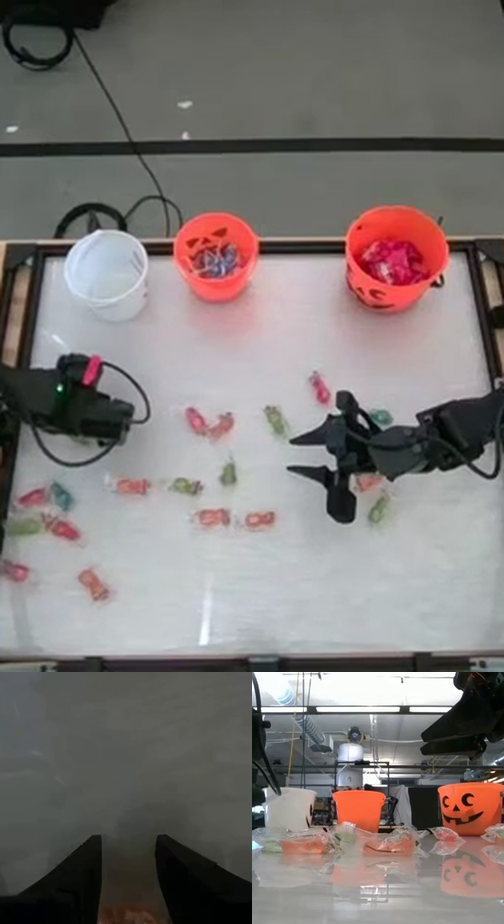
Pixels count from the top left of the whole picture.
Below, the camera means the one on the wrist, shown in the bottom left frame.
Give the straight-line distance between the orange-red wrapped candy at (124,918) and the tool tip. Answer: About 0.033 meters
